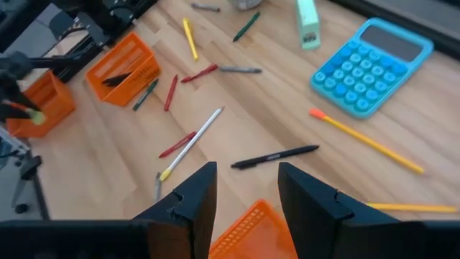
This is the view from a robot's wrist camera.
[request] Project the fingertip-to-blue calculator seen at 385,51 vector onto the approach axis: how long is it, in mm?
[reply] 293
[request] What's the straight-line gap from fingertip to the black pen seen at 249,162, in mm?
[reply] 280
[request] For alignment with the blue calculator seen at 385,51, would you move the gripper left or right?
[reply] right
